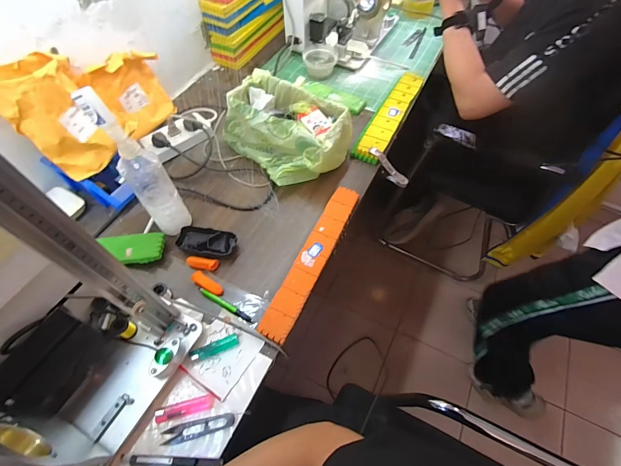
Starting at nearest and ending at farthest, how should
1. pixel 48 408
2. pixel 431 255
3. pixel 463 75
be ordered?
1. pixel 48 408
2. pixel 463 75
3. pixel 431 255

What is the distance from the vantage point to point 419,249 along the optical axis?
1329 millimetres

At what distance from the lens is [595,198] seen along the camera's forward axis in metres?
0.802

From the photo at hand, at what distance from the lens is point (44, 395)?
423 millimetres

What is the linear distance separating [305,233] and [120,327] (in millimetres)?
359

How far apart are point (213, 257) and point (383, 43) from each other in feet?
2.882

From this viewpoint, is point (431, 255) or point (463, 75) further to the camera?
point (431, 255)

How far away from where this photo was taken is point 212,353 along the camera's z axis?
0.516 metres

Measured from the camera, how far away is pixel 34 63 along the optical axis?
58.8cm

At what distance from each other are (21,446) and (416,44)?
4.130ft

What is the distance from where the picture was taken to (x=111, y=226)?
66.8cm

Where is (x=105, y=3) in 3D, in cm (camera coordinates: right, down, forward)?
(-41.4, -46.3, 65.9)

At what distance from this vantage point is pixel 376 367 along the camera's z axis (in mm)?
1135

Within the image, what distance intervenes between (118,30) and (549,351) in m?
1.634

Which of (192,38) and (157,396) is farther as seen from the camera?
(192,38)

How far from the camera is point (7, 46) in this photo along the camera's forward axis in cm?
54.8

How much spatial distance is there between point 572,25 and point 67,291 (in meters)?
0.975

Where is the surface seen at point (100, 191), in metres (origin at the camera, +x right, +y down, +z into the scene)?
(-0.421, -0.083, 0.644)

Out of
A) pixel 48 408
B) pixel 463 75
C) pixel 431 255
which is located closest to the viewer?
pixel 48 408

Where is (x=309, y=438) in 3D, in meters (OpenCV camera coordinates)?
(0.000, 0.237, 0.354)

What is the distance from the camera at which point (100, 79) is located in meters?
0.671

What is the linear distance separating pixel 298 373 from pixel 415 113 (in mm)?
1076

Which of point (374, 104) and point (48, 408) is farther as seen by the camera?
point (374, 104)
